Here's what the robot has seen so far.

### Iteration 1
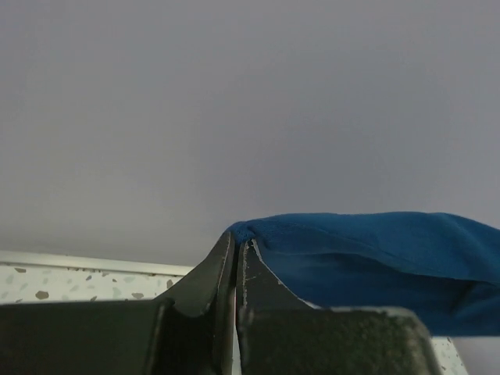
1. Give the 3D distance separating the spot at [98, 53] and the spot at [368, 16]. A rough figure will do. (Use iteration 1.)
27 cm
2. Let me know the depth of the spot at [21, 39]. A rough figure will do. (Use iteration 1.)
28 cm

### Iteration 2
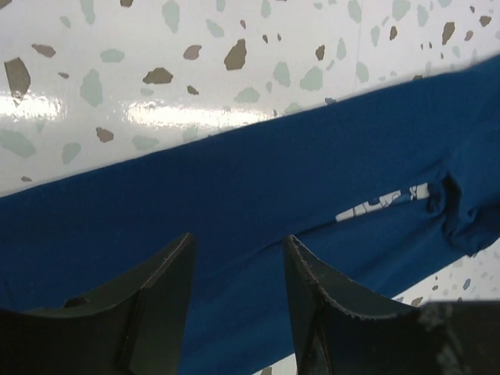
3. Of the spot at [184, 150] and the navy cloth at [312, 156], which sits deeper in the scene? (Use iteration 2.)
the navy cloth at [312, 156]

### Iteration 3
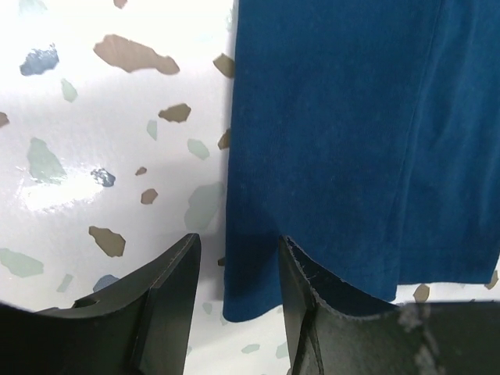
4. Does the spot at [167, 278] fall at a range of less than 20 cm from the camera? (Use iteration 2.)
yes
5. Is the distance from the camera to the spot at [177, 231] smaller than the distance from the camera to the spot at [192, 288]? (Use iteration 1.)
no
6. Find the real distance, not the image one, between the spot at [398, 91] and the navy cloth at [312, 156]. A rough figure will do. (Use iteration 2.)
11 cm
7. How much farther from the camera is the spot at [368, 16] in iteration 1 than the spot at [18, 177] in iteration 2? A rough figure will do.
12 cm
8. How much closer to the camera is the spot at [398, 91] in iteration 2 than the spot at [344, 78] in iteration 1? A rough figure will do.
7 cm
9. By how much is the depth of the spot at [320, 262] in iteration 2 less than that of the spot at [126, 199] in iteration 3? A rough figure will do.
3 cm
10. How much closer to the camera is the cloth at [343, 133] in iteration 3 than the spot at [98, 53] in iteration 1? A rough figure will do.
15 cm
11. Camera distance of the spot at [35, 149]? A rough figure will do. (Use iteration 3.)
12 cm
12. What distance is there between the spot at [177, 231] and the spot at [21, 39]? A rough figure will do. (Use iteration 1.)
35 cm
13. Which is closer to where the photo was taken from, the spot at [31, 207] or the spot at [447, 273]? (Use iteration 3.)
the spot at [31, 207]
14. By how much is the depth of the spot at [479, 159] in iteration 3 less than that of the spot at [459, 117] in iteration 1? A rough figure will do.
23 cm
